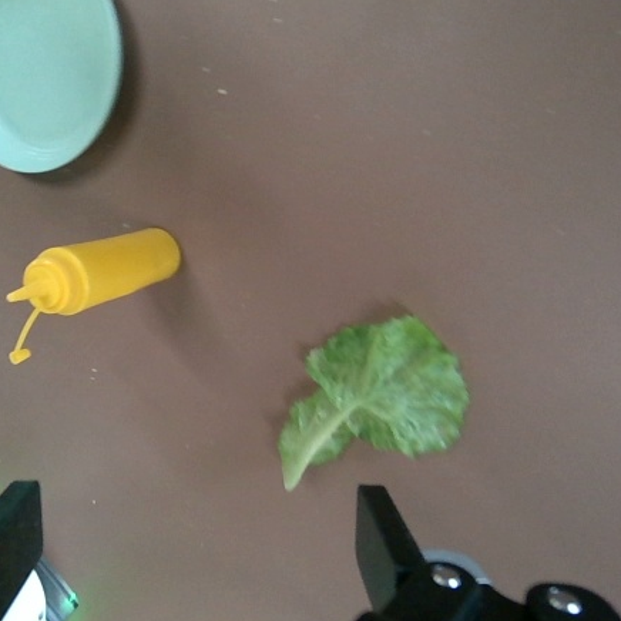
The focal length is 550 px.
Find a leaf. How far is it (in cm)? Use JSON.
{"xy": [393, 390], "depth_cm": 42.2}
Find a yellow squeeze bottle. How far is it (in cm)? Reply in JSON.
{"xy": [70, 279], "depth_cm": 35.7}
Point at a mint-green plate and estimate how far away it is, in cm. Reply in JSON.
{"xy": [29, 27], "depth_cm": 49.6}
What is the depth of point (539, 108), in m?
0.365
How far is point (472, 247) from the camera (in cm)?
39.9
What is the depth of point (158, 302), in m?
0.510
